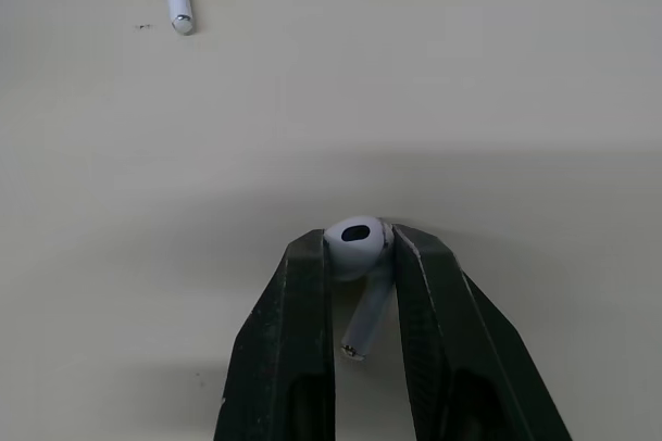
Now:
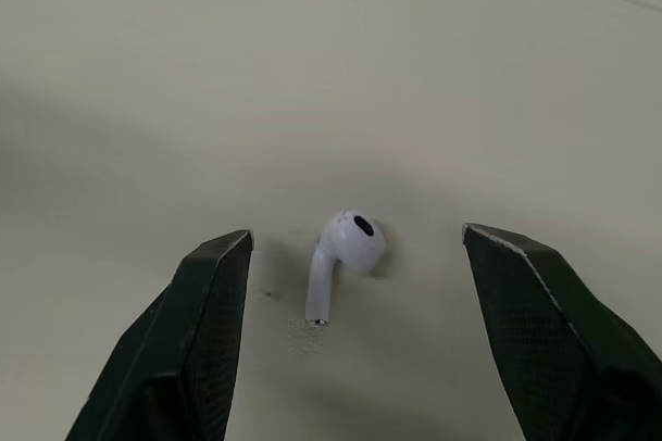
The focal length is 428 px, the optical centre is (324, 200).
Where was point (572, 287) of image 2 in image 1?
on the gripper
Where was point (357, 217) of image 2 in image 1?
moved
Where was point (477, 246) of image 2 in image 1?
on the gripper
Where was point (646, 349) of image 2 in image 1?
on the gripper
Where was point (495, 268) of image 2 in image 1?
on the gripper
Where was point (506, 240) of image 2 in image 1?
on the gripper
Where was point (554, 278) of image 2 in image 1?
on the gripper
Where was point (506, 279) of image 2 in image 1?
on the gripper
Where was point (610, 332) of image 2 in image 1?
on the gripper
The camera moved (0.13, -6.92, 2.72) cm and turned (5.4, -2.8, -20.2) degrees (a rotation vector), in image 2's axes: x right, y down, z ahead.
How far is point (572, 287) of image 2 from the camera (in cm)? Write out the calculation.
In image 1: it moves with the camera, so can't triangulate
Depth by eye ~ 6.6 cm
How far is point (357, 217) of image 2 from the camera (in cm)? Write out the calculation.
In image 1: it moved, so can't triangulate
Depth by eye ~ 11.0 cm
